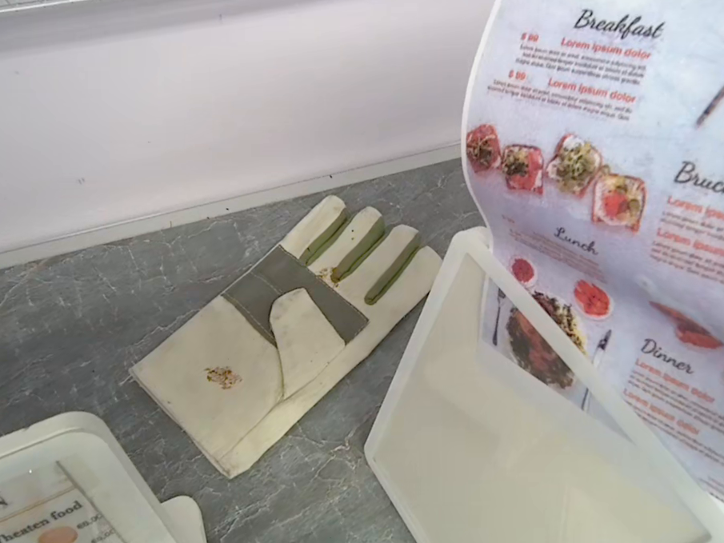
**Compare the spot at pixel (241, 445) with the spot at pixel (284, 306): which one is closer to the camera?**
The spot at pixel (241, 445).

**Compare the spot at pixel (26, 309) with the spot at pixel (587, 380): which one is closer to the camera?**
The spot at pixel (587, 380).

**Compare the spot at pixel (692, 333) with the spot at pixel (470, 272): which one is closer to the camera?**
The spot at pixel (692, 333).

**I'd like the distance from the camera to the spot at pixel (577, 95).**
0.178 m.

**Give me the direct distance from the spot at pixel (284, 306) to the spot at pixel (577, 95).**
0.345 m.

